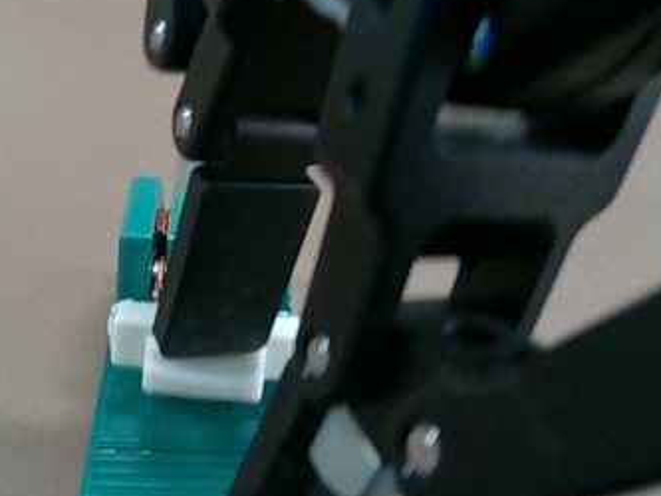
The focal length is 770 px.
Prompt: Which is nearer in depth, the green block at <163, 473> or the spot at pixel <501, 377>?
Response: The spot at pixel <501, 377>

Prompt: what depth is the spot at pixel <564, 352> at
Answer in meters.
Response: 0.074 m

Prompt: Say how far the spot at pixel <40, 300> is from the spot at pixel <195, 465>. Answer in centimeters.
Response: 9.7 cm

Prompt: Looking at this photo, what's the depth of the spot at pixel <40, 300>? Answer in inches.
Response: 8.5 in

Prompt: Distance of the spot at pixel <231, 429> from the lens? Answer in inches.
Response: 6.0 in

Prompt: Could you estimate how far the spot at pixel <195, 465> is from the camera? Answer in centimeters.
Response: 14.5 cm

